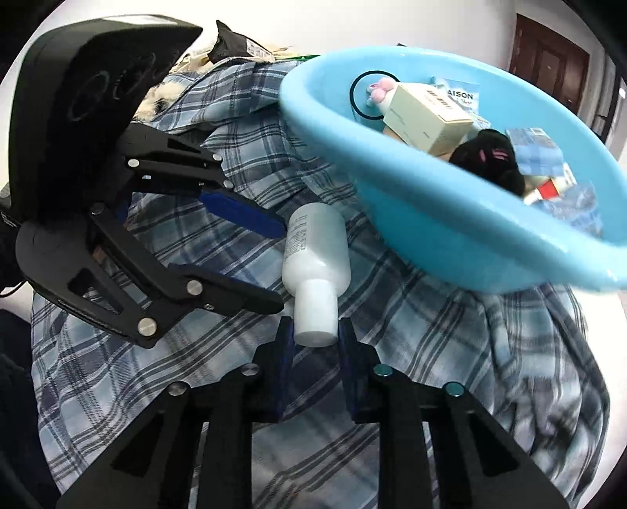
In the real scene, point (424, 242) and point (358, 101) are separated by 16.7 centimeters, point to point.
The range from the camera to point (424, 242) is 11.9 centimeters.
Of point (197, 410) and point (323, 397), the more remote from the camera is point (323, 397).
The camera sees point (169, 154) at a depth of 12.0 centimeters.
